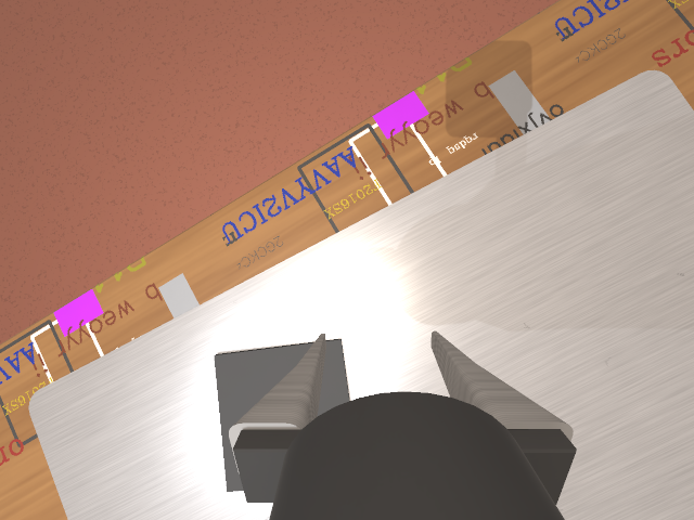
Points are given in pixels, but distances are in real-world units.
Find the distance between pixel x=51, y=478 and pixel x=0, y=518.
50 millimeters
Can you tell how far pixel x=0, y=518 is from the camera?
186 millimeters
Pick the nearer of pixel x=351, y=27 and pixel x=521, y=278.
pixel x=521, y=278
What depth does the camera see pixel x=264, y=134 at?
941 millimeters
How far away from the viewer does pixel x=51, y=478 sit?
186 millimeters
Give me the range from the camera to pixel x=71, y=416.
187 millimeters
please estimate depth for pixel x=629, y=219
170 millimeters
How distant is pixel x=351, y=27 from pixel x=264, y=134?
537 millimeters
